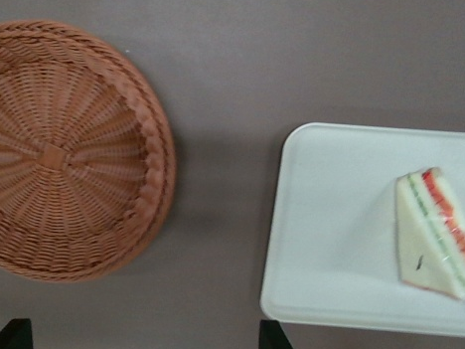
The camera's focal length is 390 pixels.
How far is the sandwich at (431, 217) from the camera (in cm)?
43.6
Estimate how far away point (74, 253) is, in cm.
48.4
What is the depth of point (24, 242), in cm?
48.8
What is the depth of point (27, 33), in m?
0.38
